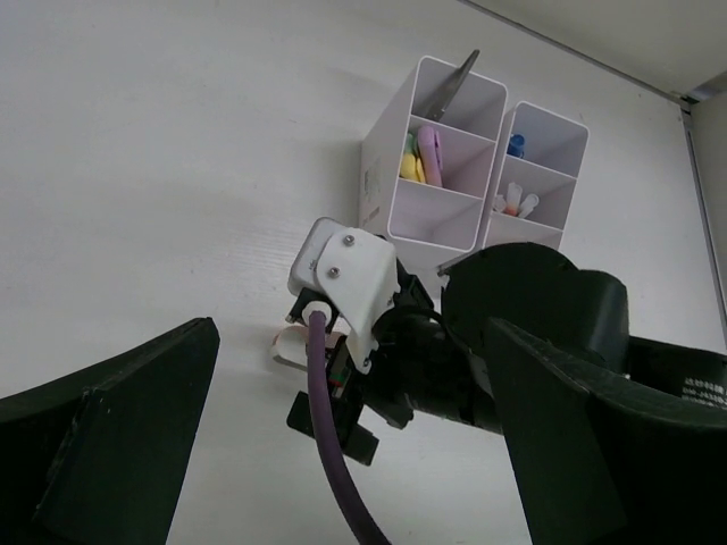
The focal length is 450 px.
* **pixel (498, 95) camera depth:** 417 millimetres
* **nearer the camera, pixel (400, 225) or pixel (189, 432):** Pixel (189, 432)
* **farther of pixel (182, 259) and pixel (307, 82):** Pixel (307, 82)
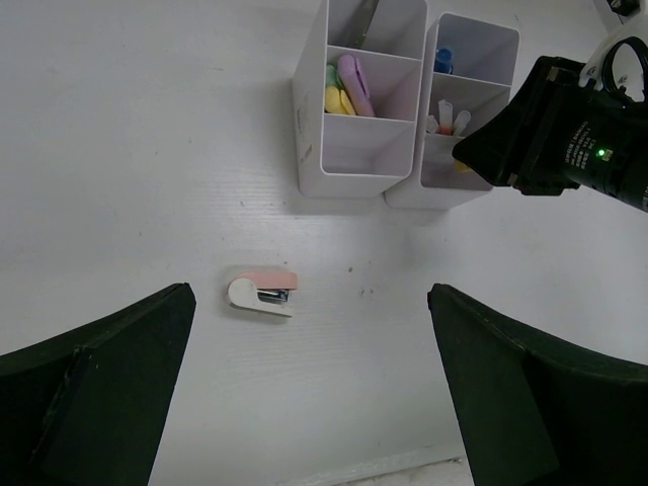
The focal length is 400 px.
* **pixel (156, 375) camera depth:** 118 millimetres
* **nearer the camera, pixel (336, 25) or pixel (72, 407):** Pixel (72, 407)
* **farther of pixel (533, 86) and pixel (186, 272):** Pixel (186, 272)
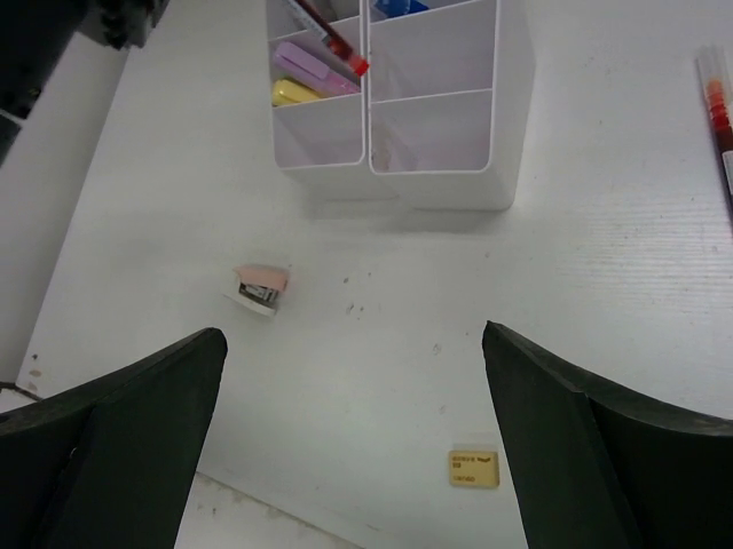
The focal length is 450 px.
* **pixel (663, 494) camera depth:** 59 millimetres
